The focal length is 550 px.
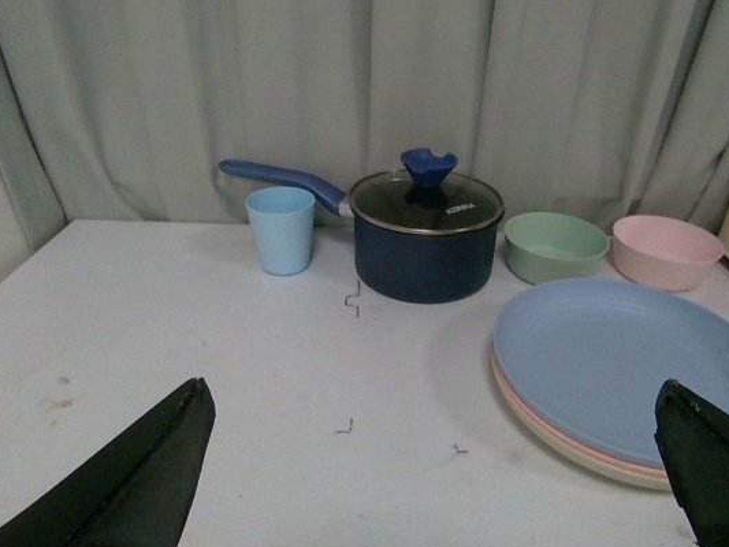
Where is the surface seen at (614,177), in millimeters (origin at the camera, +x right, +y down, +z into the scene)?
(311, -120, 670)

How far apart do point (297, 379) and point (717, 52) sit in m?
0.553

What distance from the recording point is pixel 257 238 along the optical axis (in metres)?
0.607

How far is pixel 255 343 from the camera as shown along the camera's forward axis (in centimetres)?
52.1

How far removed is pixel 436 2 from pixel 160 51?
29.7 cm

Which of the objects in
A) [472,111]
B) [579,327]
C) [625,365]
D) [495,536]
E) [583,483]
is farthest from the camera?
[472,111]

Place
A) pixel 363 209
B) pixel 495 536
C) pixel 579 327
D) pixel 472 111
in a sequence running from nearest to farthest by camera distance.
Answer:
pixel 495 536 → pixel 579 327 → pixel 363 209 → pixel 472 111

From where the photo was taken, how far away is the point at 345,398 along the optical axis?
18.08 inches

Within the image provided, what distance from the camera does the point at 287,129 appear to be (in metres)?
0.639

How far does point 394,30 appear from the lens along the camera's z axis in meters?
0.568

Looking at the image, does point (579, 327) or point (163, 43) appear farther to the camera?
point (163, 43)

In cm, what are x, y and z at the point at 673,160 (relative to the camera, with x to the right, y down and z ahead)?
(37.3, -13.6, 64.7)

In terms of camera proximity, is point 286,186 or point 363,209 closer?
point 363,209

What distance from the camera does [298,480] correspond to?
0.390 metres

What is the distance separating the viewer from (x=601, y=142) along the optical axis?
647 millimetres

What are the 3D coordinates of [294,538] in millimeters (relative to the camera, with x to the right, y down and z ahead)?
(-45, 171, 353)

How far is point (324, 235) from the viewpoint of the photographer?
712mm

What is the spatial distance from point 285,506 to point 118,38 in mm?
510

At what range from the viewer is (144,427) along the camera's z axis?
0.084 meters

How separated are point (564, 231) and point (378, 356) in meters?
0.309

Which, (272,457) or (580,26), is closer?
(272,457)

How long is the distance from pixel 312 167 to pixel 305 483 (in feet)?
1.292

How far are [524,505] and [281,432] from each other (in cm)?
18.7
